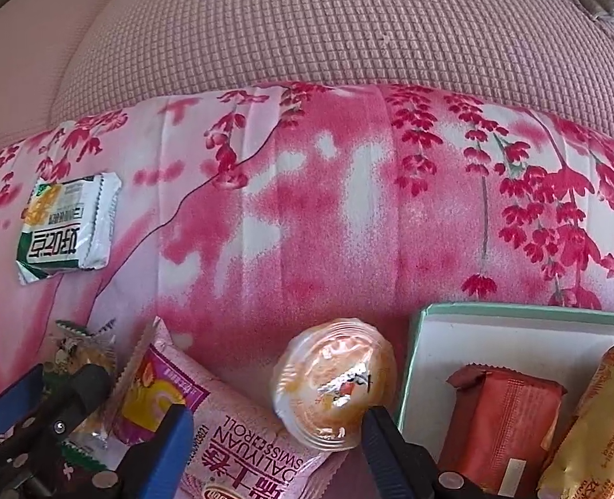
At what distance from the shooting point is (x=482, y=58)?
0.177m

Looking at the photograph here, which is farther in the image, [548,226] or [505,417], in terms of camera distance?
[548,226]

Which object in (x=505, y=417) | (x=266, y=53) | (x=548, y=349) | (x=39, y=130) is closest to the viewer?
(x=505, y=417)

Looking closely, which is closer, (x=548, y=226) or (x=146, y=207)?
(x=548, y=226)

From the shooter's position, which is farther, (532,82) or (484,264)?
(532,82)

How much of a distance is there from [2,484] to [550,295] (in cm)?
22.8

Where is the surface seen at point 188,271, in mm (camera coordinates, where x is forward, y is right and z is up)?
(165, -57, -10)

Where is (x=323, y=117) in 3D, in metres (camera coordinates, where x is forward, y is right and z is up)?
(0.175, 0.010, 0.069)

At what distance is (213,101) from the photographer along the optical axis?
0.640ft

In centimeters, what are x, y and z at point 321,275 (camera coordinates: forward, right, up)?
(15.4, 0.6, -1.1)

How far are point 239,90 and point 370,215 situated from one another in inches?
4.55

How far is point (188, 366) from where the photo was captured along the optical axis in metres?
0.133

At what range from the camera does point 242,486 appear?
107mm

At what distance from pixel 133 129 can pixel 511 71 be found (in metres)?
0.238

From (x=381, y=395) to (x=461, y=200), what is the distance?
0.094 metres

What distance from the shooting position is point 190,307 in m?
0.160

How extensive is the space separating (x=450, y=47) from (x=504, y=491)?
9.14 inches

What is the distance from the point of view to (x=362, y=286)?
15.0cm

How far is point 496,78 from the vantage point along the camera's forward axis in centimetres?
17.4

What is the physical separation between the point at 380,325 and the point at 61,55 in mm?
458

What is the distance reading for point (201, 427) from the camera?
115 millimetres

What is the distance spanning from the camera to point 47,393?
0.149 m

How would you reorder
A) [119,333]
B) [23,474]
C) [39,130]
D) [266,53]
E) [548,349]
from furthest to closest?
[39,130] > [266,53] > [119,333] > [548,349] > [23,474]
